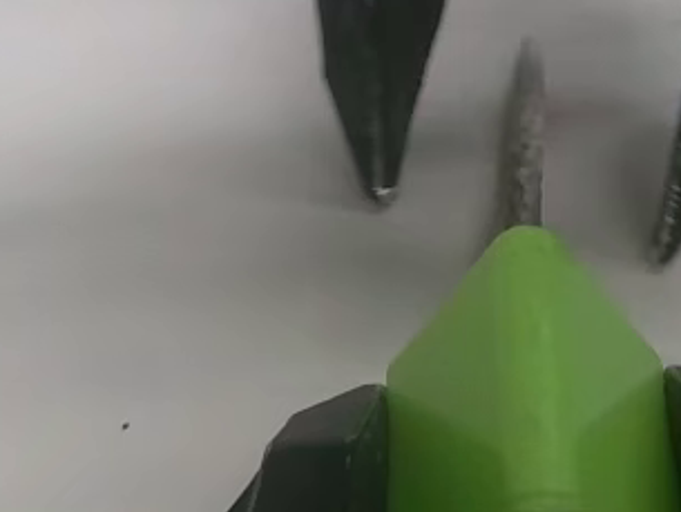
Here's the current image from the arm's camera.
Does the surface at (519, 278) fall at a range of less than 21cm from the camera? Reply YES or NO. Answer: YES
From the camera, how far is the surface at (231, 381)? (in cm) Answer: approx. 11.0cm
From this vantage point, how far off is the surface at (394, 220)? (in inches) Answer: approx. 4.8in
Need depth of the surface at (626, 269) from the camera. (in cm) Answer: approx. 11.2cm
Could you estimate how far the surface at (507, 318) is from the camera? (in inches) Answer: approx. 3.2in
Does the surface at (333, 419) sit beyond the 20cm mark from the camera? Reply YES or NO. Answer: NO
